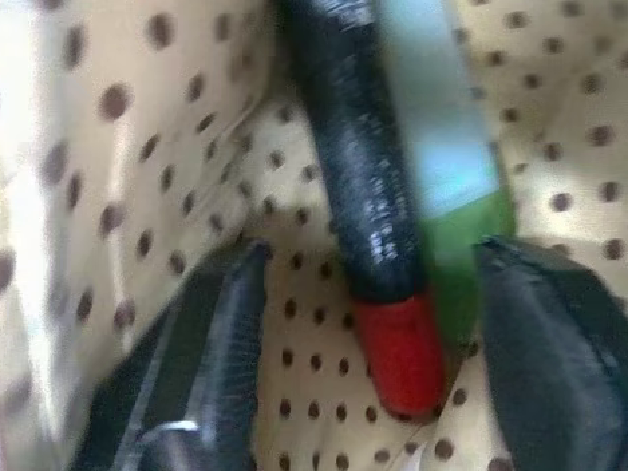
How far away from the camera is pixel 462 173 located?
11.2 cm

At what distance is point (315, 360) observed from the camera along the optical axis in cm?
12.4

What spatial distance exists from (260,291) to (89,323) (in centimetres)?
3.2

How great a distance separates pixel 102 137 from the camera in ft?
0.202

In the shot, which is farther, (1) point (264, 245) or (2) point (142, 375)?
(1) point (264, 245)

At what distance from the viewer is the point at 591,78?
0.104 m

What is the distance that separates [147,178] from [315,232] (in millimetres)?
54

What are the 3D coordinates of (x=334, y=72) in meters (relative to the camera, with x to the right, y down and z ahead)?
(0.004, -0.031, 0.100)

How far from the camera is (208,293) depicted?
7.5cm

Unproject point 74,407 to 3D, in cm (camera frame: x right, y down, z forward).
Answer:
(-2.8, 2.0, 6.3)

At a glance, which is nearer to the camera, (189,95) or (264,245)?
(189,95)

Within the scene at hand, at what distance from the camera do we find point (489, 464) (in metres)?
0.100

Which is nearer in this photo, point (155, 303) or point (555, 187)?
point (155, 303)

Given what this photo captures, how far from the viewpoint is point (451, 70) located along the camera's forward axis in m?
0.111

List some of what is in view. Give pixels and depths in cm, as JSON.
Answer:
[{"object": "red cap", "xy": [403, 356], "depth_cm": 11.2}, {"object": "pale greenish marker", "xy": [443, 139], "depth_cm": 11.2}]

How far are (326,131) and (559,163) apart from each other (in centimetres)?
5.0

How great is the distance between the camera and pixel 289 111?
11.5 centimetres
